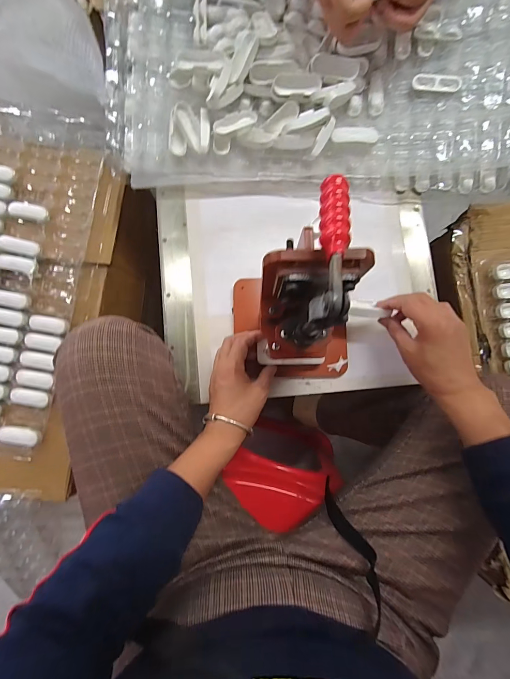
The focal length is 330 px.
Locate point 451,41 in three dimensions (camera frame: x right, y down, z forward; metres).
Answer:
(0.273, -0.413, 0.453)

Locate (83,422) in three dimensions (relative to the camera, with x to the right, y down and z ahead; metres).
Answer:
(-0.180, 0.087, 0.342)

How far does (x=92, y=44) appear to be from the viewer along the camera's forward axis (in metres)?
0.549

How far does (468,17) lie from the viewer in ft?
1.511

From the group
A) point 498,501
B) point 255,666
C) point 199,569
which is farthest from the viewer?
point 199,569

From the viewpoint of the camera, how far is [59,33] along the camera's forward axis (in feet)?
1.715

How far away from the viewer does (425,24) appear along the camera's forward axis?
0.454 m

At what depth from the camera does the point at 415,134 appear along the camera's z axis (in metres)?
0.476

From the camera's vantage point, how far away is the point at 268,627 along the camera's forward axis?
29.5 cm

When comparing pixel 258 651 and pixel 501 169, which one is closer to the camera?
pixel 258 651

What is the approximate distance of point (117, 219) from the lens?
22.83 inches

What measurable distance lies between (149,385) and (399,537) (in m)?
0.338

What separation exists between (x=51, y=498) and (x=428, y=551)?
55.4 centimetres

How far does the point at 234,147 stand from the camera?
470mm

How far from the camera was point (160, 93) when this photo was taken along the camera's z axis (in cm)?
46.5

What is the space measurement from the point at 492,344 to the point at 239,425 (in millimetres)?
438

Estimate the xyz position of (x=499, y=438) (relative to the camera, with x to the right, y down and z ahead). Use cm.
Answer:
(23.6, 9.6, 31.6)

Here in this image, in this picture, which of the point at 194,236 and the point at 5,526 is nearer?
the point at 194,236

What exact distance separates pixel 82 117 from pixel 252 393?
0.572m

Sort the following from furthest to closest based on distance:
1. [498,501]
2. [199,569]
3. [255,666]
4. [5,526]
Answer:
[5,526] > [199,569] > [498,501] > [255,666]

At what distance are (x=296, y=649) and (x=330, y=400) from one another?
0.396 m

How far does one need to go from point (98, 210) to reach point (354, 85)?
1.450 ft

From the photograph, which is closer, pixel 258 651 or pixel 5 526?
pixel 258 651
